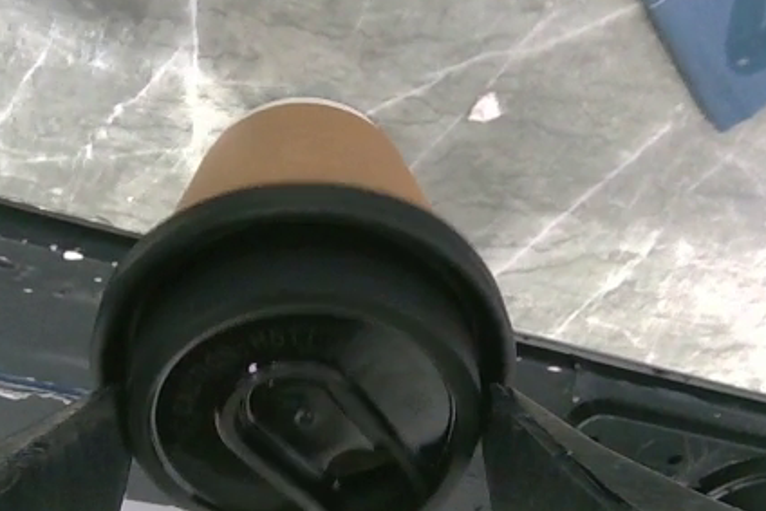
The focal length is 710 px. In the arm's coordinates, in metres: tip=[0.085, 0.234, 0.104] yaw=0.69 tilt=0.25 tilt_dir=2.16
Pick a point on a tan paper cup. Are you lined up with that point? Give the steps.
Tan paper cup: at (298, 139)
Spot straight below the gripper: (304, 403)
Offset right in the picture ≈ -0.001 m
Offset up in the picture ≈ 0.035 m
Picture right, in the arm's axes = (cos(yaw), sin(yaw)) = (cos(0.69), sin(0.69)) = (0.771, 0.637)
Picture up, in the arm's axes = (-sin(yaw), cos(yaw)) = (-0.637, 0.771)
Move = offset right · picture right + offset up · picture up = -0.001 · (0.771, 0.637) + 0.035 · (-0.637, 0.771) = (-0.023, 0.026) m
Goal = tip + move = (0.085, 0.234) + (-0.023, 0.026) = (0.062, 0.260) m
Distance to move = √((-0.023)² + 0.026²) = 0.035 m
Lined up (within 0.02 m)? 0.035 ≥ 0.02, so no
